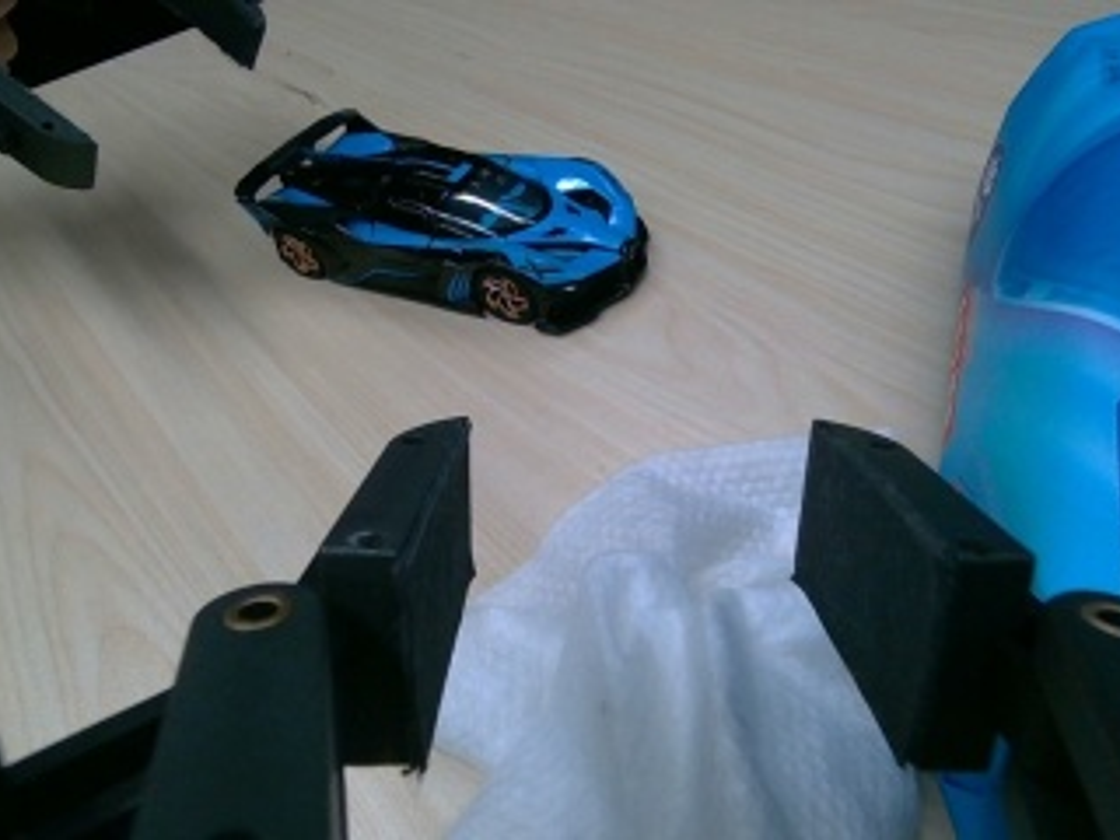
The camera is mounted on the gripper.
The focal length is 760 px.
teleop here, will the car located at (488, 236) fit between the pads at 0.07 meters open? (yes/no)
Yes.
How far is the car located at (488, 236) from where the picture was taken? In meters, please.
I'd estimate 0.250 meters.
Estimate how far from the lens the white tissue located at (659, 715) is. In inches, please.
It's roughly 6.2 inches from the lens.
